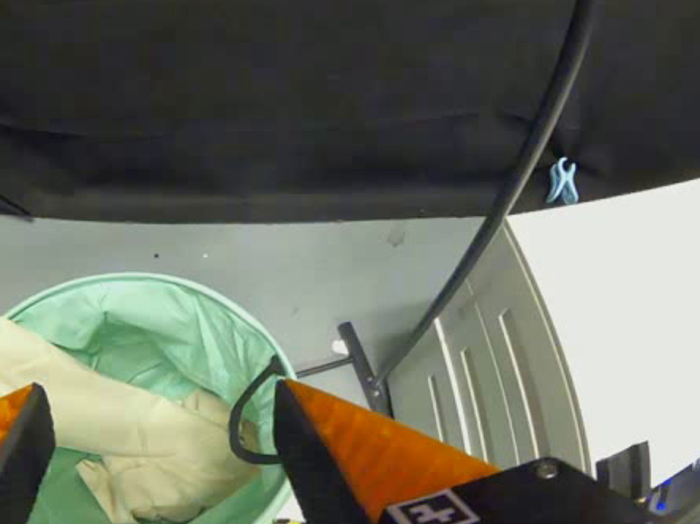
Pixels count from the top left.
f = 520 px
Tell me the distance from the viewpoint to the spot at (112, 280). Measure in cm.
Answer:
about 57.7 cm
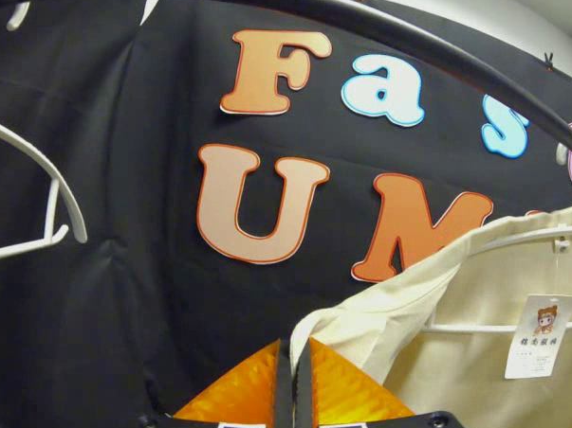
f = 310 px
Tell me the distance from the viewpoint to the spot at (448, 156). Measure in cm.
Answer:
about 71.3 cm
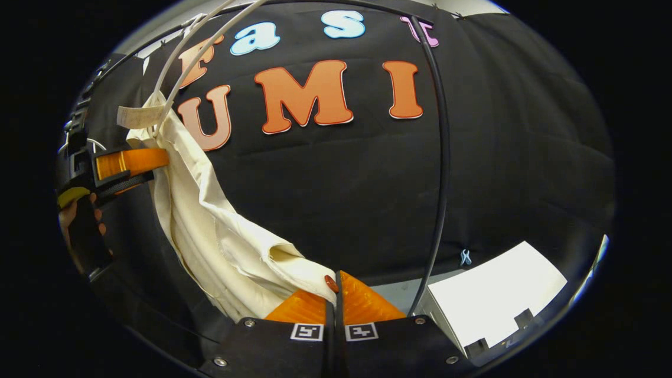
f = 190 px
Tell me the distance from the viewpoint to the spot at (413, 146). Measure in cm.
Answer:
about 68.0 cm
